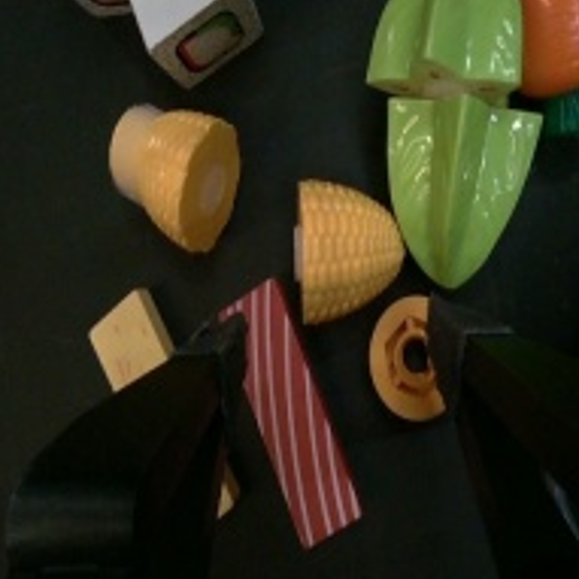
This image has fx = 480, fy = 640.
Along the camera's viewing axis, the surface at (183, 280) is 0.204 m out.
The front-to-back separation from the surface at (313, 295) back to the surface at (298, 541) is 0.034 m.
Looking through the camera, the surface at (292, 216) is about 0.194 m away.
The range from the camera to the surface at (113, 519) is 0.072 m.
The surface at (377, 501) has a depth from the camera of 0.186 m.
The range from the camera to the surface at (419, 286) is 0.182 m.
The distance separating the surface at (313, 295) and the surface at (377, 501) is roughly 0.071 m.
